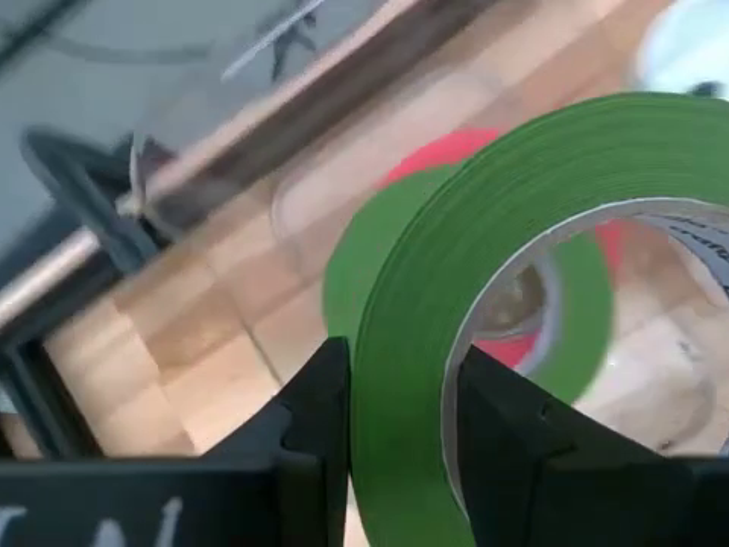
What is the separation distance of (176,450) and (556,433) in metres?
0.270

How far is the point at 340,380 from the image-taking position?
82 mm

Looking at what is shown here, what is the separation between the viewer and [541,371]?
0.646 ft

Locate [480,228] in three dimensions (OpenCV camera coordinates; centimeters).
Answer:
(2.0, -0.8, 8.6)

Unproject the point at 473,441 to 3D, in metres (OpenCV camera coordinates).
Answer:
(0.018, 0.028, 0.083)

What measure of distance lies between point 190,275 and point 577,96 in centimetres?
23.1

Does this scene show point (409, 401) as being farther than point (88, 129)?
No

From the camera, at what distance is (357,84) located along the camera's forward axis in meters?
0.256

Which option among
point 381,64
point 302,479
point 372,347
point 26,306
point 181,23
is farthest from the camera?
point 181,23

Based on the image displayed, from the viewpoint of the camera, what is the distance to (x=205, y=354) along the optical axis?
28.2cm

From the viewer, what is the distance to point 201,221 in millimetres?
280

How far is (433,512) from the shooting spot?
0.285 feet

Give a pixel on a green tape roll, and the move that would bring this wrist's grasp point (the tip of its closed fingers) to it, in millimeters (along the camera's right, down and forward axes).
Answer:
(580, 169), offset (30, -39, -22)

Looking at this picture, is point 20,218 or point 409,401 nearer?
point 409,401

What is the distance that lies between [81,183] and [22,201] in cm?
128.7

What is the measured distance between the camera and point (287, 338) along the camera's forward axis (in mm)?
274

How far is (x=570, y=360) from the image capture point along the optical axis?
19.6 cm

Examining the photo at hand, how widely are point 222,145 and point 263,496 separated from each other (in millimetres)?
253
